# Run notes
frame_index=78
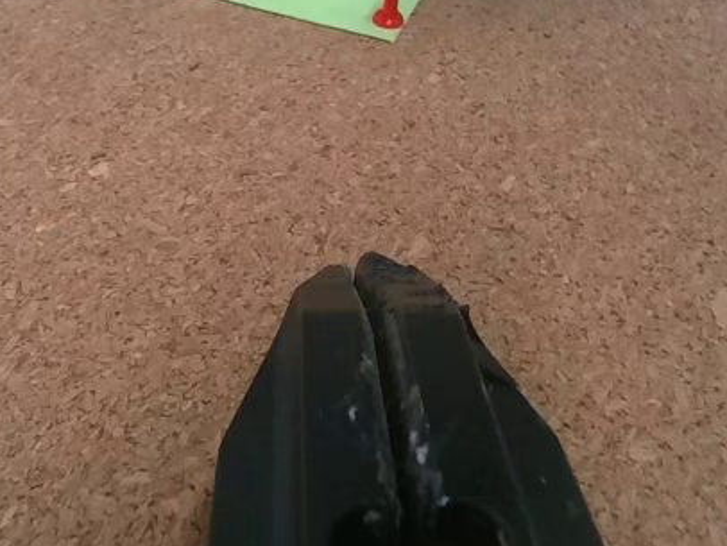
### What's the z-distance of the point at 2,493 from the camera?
About 9.1 centimetres

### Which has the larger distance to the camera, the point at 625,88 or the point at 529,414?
The point at 625,88

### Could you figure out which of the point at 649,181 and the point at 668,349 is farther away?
The point at 649,181

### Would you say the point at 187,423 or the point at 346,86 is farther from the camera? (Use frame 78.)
The point at 346,86

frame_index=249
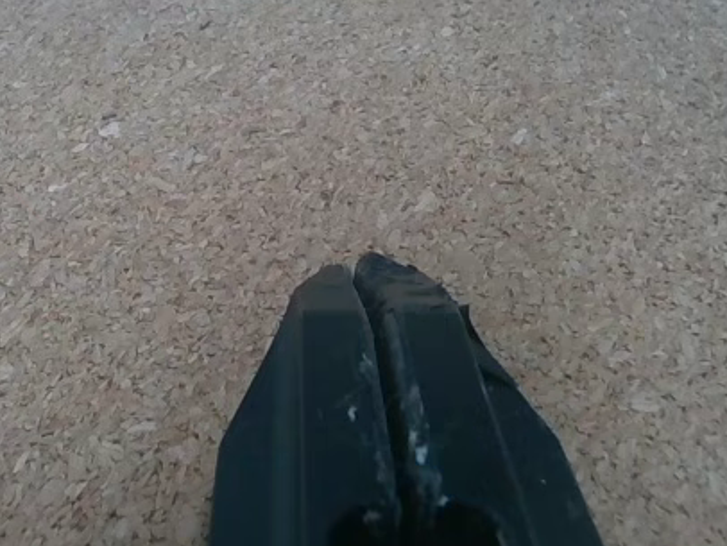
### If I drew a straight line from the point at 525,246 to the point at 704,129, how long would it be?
About 4.8 centimetres

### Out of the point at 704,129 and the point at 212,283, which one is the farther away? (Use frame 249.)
The point at 704,129

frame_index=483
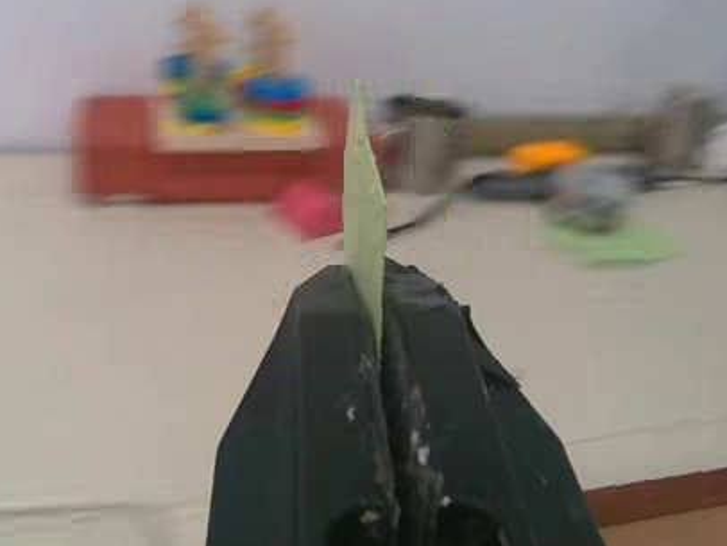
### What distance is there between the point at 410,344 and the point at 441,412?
About 1.0 centimetres

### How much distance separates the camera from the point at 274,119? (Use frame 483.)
About 58.2 centimetres

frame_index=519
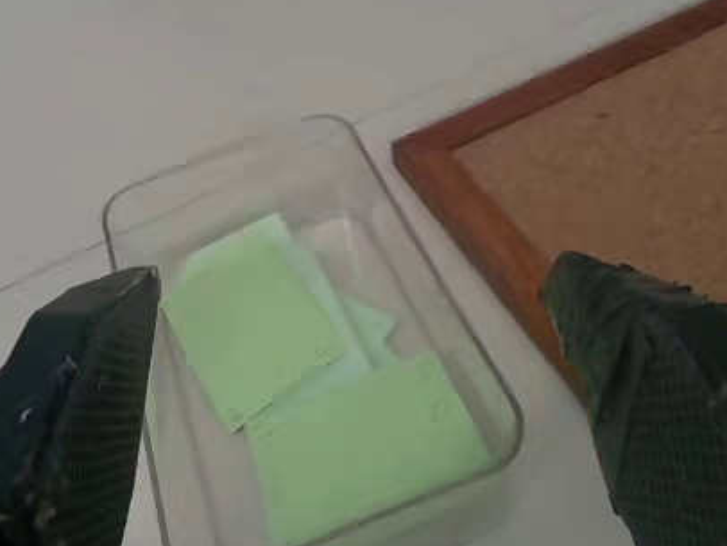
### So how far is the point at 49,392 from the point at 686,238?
About 25.1 centimetres

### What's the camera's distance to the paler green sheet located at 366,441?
About 23.5 centimetres

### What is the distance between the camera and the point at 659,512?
About 8.2 centimetres

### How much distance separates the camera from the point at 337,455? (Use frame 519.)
About 23.4 centimetres

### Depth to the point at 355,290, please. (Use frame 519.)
About 29.1 centimetres

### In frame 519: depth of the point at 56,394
About 6.6 centimetres

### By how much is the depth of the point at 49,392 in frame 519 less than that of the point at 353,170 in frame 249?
6.2 centimetres

